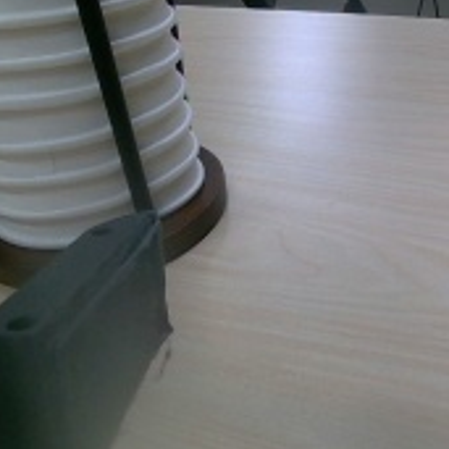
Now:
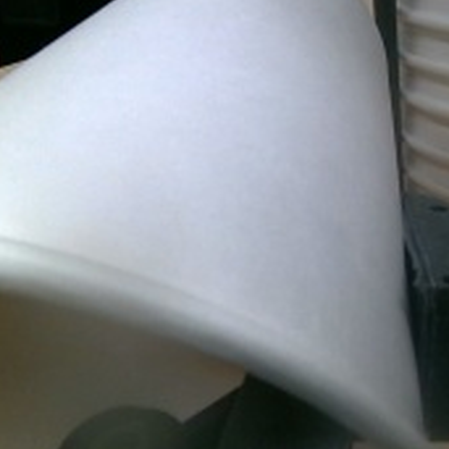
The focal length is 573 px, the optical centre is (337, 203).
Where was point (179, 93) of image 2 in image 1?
out of view
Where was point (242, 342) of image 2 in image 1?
out of view
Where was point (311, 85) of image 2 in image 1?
out of view
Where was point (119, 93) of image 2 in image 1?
out of view
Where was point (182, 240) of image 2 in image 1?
out of view
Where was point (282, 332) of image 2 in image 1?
out of view
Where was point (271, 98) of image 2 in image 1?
out of view
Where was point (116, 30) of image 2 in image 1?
out of view
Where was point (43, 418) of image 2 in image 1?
out of view
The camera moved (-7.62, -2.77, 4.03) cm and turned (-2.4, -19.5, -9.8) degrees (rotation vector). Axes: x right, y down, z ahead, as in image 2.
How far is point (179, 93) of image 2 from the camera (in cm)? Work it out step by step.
Match in image 1: out of view, so can't triangulate
Depth by eye ≈ 7.2 cm
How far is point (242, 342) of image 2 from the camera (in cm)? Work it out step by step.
Match in image 1: out of view, so can't triangulate
Depth by eye ≈ 5.3 cm
